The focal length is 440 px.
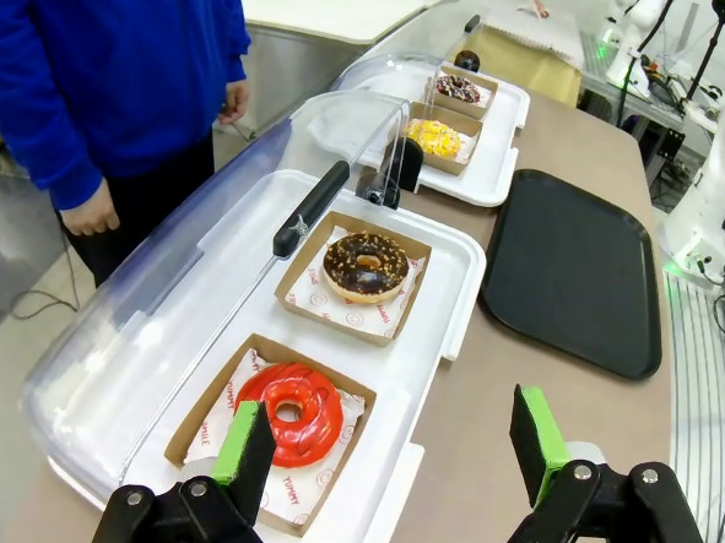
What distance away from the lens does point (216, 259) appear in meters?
0.488

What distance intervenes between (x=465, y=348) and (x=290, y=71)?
207.8 cm

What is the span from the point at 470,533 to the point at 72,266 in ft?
5.583

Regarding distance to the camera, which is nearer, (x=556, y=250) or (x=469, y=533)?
(x=469, y=533)

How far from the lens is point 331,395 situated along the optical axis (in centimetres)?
36.8

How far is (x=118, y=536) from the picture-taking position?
73mm

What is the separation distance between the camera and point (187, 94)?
62.3cm

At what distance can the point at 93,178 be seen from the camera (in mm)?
550

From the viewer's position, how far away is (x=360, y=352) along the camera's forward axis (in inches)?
17.29

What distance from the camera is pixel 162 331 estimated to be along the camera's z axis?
1.377 ft

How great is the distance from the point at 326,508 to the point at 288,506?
0.032 meters

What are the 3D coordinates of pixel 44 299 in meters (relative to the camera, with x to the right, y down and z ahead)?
(-1.186, 0.106, 1.363)

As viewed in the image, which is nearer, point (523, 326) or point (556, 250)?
point (523, 326)

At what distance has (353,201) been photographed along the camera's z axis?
56.0 centimetres

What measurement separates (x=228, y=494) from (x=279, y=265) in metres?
0.412

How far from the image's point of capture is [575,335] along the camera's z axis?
0.498 m

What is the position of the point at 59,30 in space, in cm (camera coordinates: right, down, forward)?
(-38.4, -30.8, 41.0)

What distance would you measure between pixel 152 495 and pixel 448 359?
0.369 meters

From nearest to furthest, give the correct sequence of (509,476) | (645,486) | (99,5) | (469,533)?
(645,486)
(469,533)
(509,476)
(99,5)

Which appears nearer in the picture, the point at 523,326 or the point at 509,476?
the point at 509,476

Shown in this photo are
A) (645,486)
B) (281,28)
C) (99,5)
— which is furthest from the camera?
(281,28)

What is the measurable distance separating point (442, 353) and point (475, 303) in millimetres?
103

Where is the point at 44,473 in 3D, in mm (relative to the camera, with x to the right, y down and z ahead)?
(-293, 187, 305)
